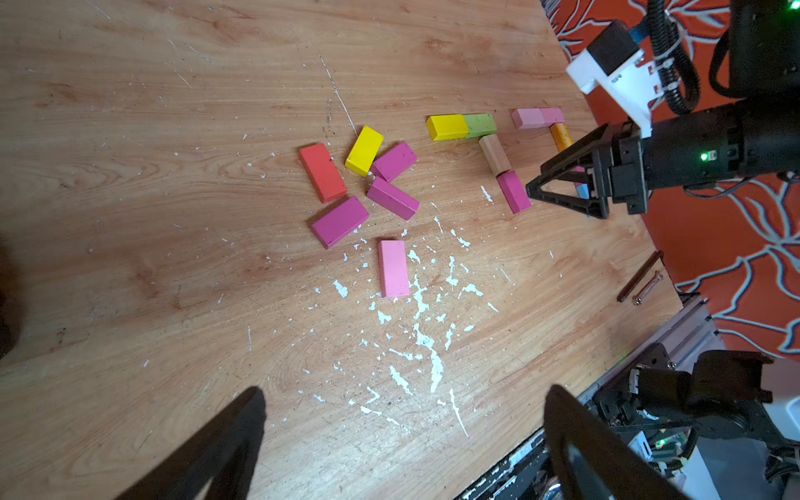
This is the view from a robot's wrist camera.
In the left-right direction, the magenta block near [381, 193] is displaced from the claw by 2.6cm to the left.
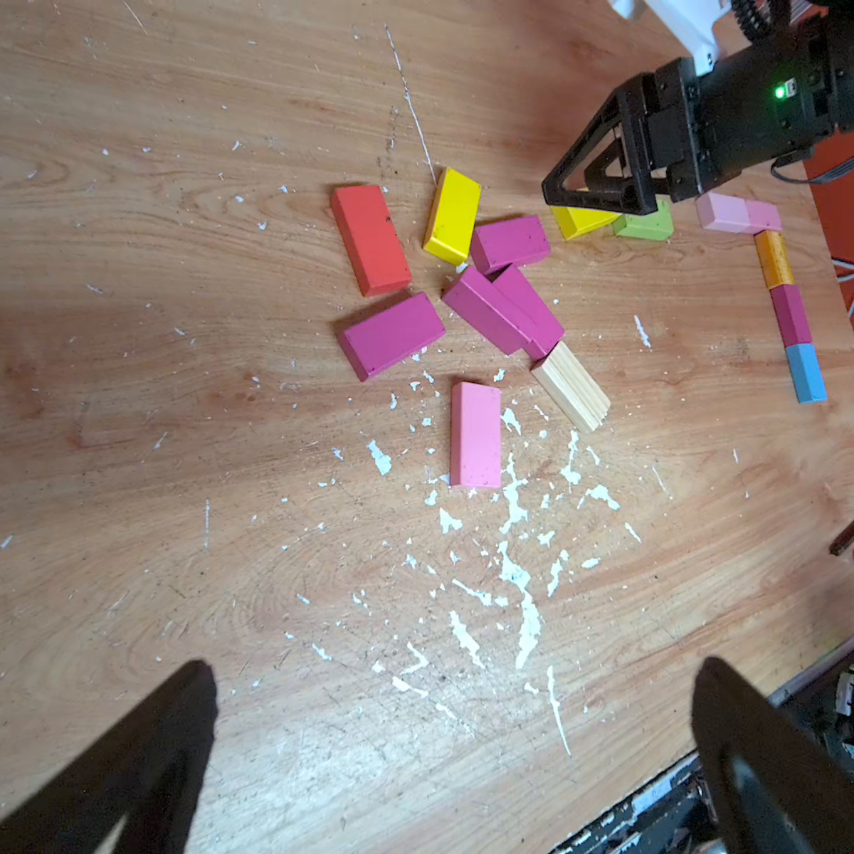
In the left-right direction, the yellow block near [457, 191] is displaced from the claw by 0.3cm to the right.
